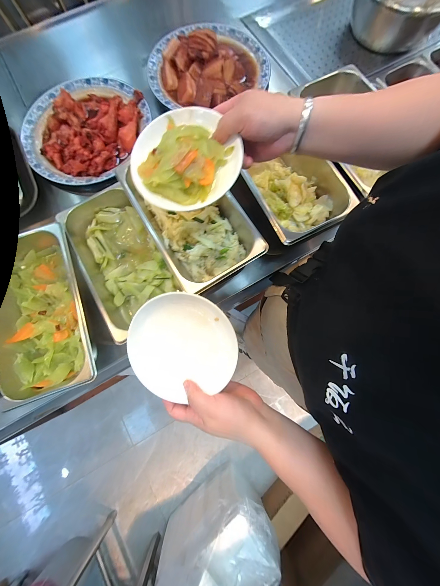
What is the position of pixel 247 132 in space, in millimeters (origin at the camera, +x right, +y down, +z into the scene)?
(34, -197, 246)

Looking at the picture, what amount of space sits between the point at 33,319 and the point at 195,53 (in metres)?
0.813

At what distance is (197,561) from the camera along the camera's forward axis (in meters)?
0.741

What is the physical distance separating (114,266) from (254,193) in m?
0.338

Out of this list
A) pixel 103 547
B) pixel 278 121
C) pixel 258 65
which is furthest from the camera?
pixel 103 547

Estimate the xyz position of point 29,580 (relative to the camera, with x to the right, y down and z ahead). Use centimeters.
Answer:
(-98.8, 149.4, 103.9)

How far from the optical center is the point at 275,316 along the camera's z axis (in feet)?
1.283

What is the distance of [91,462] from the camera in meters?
1.170

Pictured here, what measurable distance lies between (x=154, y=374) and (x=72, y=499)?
1567 millimetres

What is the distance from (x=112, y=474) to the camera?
1225 mm

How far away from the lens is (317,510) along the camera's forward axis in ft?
0.751

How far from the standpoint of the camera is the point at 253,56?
598mm

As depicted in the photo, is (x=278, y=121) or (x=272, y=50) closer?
(x=278, y=121)

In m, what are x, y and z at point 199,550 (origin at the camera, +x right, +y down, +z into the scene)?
(-0.079, 0.993, 0.772)

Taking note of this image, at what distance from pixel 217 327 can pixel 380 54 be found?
1030mm

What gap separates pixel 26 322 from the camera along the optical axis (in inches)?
16.46

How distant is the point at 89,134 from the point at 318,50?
0.780 meters

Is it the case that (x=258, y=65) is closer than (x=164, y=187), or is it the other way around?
(x=164, y=187)

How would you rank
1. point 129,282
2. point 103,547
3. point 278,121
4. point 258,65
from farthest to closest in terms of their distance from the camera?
point 103,547 > point 258,65 > point 129,282 > point 278,121

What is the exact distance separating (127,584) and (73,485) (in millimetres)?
548

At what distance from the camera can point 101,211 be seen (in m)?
0.464

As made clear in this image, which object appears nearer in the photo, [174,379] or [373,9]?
[174,379]

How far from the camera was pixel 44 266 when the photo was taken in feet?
1.461
